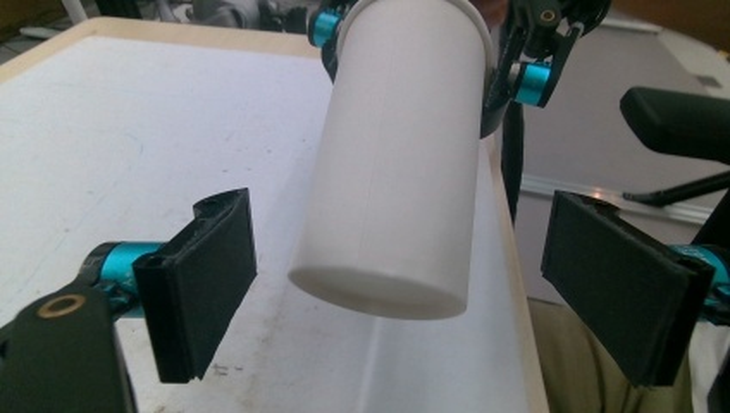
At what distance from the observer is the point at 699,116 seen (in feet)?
1.025

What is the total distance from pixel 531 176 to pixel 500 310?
50.48 inches

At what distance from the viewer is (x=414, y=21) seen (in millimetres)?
136

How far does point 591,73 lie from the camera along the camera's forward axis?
2041mm

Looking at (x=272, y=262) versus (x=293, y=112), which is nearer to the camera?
(x=272, y=262)

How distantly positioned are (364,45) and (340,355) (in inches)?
6.24

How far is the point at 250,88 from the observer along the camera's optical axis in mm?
405

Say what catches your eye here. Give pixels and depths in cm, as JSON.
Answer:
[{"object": "paper cup", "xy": [400, 164], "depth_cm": 11.1}]

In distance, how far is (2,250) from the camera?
244 millimetres

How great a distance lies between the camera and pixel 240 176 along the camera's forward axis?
12.05 inches

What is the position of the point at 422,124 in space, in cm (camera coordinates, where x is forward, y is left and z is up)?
(11.8, -1.8, 2.6)

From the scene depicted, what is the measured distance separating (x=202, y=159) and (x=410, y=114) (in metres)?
0.251

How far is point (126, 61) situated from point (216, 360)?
15.80 inches

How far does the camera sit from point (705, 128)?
304 millimetres

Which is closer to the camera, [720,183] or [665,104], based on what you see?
[665,104]

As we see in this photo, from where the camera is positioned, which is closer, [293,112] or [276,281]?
[276,281]

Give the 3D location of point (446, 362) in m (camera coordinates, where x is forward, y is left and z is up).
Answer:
(0.207, -0.045, -0.087)

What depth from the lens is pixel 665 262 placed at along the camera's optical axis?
0.066 meters
